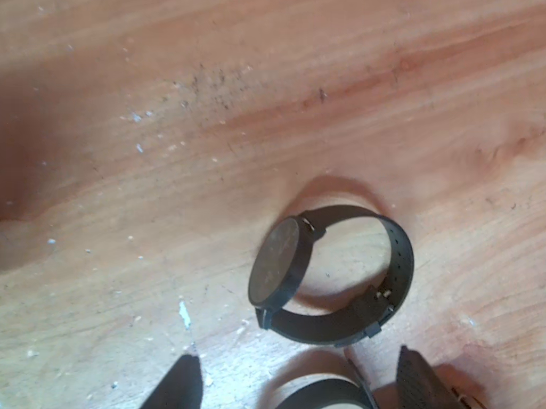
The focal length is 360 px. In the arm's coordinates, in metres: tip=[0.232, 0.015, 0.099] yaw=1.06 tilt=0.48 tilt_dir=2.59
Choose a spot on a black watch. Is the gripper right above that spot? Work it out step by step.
Black watch: pixel (339, 328)
Going straight down, the gripper lands at: (300, 277)
Offset right in the image ≈ 0.018 m
Offset up in the image ≈ -0.018 m
Image right, in the arm's axes = (cos(yaw), sin(yaw)) = (cos(1.06), sin(1.06)) = (0.489, 0.872)
Image up, in the arm's axes = (-sin(yaw), cos(yaw)) = (-0.872, 0.489)
Move = offset right · image right + offset up · image up = 0.018 · (0.489, 0.872) + (-0.018) · (-0.872, 0.489) = (0.024, 0.007) m
Goal = tip + move = (0.232, 0.015) + (0.024, 0.007) = (0.256, 0.022) m
Distance to move = √(0.024² + 0.007²) = 0.025 m
Lined up (within 0.02 m)? 0.025 ≥ 0.02, so no
